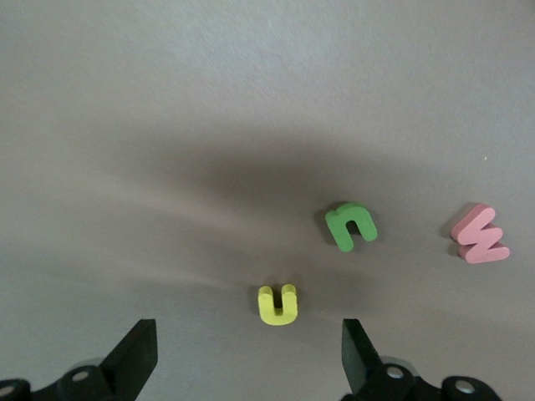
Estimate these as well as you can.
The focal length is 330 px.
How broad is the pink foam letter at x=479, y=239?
2.3 centimeters.
